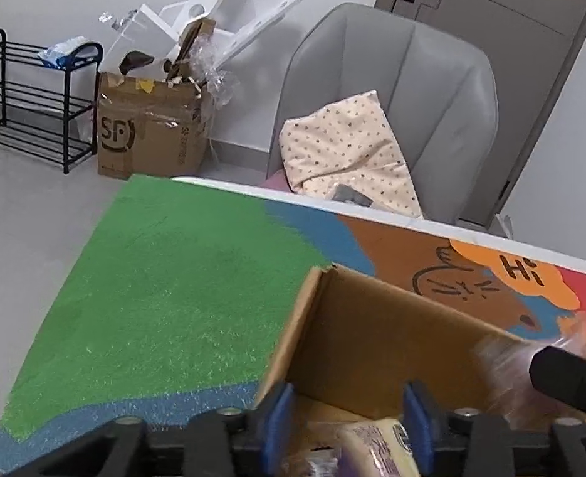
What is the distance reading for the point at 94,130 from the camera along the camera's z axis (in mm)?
1842

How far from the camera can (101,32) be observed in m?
1.695

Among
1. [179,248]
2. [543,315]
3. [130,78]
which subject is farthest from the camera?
[130,78]

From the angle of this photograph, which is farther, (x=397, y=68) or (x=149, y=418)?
(x=397, y=68)

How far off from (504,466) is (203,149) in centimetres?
182.7

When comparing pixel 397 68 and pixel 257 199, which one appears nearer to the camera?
pixel 257 199

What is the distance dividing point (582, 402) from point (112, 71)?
176.1 centimetres

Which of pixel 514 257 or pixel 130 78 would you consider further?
pixel 130 78

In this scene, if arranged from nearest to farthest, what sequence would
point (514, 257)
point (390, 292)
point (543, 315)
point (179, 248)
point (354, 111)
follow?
point (390, 292) < point (179, 248) < point (543, 315) < point (514, 257) < point (354, 111)

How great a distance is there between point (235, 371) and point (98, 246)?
0.533 feet

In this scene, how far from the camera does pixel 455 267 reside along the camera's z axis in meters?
0.458

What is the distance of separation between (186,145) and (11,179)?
2.538ft

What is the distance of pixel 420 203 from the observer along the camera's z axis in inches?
40.59

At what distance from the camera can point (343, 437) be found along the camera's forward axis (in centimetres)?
23.3

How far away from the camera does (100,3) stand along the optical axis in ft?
5.438

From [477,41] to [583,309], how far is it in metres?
1.599

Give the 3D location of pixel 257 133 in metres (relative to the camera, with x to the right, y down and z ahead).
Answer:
(-0.156, -0.450, 1.979)

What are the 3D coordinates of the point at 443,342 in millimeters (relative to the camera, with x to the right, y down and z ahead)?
(79, 54, 233)

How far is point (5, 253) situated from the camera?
1.343 metres

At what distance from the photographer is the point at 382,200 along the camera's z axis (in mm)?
998

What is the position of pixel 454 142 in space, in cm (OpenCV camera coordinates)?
(35.0, -21.6, 97.1)

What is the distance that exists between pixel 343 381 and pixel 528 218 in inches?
74.11

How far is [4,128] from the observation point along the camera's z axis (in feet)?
6.328
